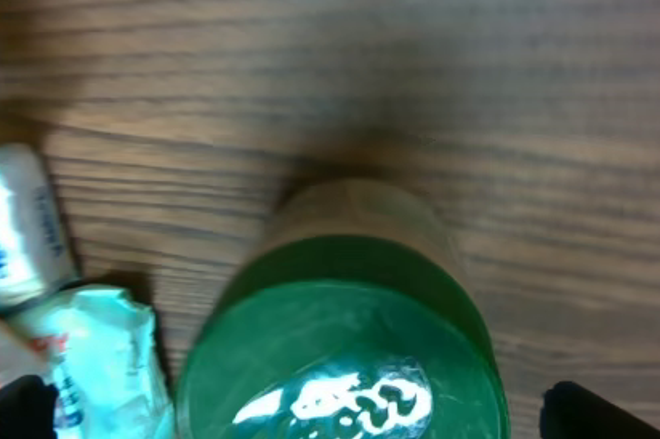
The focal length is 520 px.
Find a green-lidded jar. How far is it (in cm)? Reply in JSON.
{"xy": [342, 407], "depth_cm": 9.4}
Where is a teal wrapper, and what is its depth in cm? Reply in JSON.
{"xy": [85, 327], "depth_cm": 17.4}
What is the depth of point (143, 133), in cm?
17.6
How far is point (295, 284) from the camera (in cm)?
9.3
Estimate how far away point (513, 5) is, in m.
0.150
